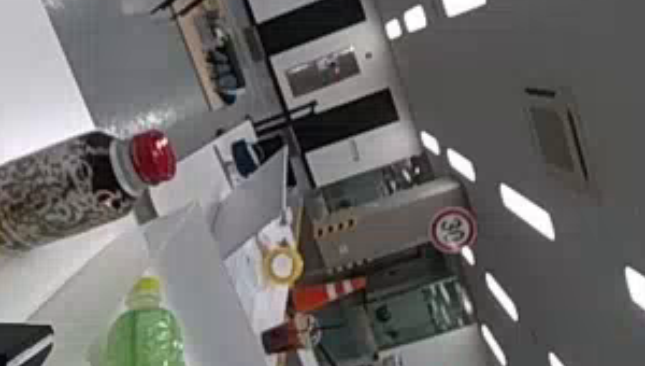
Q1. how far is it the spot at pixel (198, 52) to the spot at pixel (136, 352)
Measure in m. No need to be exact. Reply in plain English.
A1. The real-world distance between the spot at pixel (198, 52) and the spot at pixel (136, 352) is approximately 4.5 m.

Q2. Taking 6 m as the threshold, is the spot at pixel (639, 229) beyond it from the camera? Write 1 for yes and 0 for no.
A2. 0

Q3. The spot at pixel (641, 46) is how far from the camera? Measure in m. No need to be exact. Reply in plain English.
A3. In this image, the depth of the spot at pixel (641, 46) is roughly 2.7 m.

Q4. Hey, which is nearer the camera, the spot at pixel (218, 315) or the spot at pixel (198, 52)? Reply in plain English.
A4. Comparing how far the spot at pixel (218, 315) and the spot at pixel (198, 52) are from the camera, the nearer is the spot at pixel (218, 315).

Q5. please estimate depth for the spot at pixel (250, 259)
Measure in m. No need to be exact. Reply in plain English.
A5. The depth of the spot at pixel (250, 259) is 1.3 m.

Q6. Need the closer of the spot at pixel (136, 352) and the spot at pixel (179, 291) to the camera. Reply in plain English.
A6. Of the spot at pixel (179, 291) and the spot at pixel (136, 352), the one nearer the lens is the spot at pixel (136, 352).

